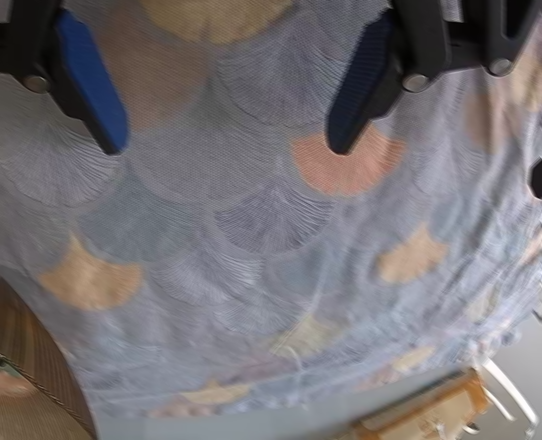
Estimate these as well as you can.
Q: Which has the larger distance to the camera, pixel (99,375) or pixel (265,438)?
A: Pixel (265,438).
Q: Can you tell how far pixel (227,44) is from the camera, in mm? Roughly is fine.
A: 106 mm.
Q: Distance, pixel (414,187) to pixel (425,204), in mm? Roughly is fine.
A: Estimated: 17 mm.
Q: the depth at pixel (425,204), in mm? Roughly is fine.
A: Depth: 172 mm.
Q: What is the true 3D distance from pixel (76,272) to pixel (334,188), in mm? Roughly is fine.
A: It's about 135 mm.
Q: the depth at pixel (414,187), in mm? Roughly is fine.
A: Close to 163 mm.
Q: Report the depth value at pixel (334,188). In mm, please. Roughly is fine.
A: Its depth is about 152 mm.
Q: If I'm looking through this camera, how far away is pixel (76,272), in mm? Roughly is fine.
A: Pixel (76,272) sits about 142 mm away.
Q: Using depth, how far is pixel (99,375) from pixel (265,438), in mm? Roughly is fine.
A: 230 mm or so.
